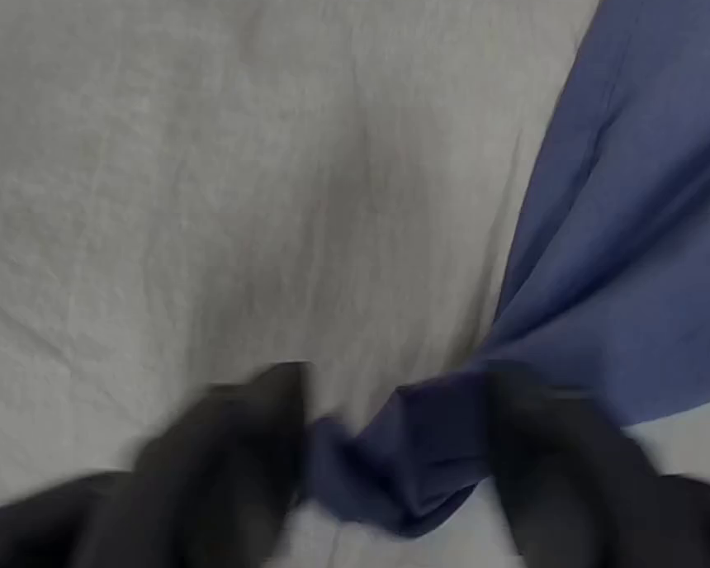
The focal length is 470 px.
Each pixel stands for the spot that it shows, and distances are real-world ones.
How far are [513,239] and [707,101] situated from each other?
12.4cm

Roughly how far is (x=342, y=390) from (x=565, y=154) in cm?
11.4

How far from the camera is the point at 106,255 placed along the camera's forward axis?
0.15 meters

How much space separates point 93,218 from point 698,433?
0.759 ft

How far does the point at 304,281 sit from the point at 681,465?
0.481ft

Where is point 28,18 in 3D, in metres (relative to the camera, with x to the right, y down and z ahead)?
(-0.184, -0.128, 0.187)

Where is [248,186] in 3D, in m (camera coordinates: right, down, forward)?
(-0.037, -0.032, 0.157)

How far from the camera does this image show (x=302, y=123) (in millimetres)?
163

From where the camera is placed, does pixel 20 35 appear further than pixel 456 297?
Yes

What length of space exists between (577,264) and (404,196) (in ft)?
0.21

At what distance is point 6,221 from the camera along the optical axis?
0.512ft

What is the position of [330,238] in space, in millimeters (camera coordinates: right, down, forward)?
(-8, -15, 152)

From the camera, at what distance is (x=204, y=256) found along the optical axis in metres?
0.15

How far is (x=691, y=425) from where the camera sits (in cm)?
13.9

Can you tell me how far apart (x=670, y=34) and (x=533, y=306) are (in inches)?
6.37

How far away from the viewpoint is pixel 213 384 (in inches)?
5.57

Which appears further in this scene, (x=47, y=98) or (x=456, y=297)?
(x=47, y=98)

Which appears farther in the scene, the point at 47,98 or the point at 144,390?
the point at 47,98

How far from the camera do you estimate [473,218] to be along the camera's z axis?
0.498 feet

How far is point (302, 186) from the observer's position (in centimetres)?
15.6

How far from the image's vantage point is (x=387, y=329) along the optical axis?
5.68 inches
